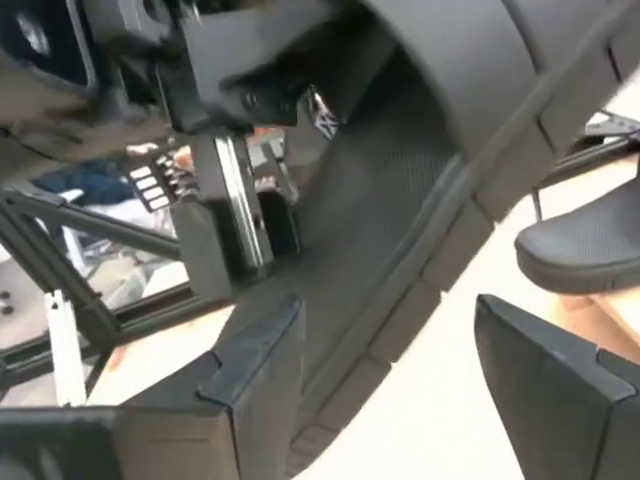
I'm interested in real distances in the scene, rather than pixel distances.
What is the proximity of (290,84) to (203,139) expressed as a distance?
37 mm

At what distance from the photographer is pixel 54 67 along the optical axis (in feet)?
0.39

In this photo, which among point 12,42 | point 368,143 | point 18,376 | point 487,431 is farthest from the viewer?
point 18,376

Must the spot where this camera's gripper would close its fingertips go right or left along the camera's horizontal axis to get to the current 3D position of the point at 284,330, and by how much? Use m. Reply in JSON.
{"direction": "left", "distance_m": 0.027}

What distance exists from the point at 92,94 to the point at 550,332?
0.14 meters

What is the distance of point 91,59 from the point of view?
0.437ft

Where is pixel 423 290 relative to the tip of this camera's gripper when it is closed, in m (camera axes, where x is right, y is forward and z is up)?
(0.013, 0.027, 0.002)

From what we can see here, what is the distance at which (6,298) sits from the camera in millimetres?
2858

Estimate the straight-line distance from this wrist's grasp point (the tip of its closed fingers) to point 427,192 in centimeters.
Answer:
4.0

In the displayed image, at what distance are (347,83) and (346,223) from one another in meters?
0.05

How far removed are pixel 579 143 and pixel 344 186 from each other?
50.9 cm

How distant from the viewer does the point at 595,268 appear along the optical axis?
0.920 ft

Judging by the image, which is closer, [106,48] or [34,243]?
[106,48]

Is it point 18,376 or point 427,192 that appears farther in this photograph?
point 18,376

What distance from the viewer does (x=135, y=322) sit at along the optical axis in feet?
1.96

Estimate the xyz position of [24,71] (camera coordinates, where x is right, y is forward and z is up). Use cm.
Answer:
(-7.1, 11.0, 4.1)

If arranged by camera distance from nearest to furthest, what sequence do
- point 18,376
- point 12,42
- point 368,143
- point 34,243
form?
point 12,42 < point 368,143 < point 34,243 < point 18,376

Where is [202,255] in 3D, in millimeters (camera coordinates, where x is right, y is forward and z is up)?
(-35, 134, -5)

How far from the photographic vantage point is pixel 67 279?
54.5 centimetres

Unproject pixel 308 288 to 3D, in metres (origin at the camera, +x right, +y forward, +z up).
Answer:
(-0.004, 0.160, -0.018)

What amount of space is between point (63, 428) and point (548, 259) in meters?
0.32

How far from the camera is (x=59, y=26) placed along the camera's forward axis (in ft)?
0.40

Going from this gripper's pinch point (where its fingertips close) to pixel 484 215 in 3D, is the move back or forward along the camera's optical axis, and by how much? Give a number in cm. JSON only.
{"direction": "forward", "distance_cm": 2.0}

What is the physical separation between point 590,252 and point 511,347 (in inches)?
10.17

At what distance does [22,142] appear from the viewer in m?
0.17

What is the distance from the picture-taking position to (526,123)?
117 millimetres
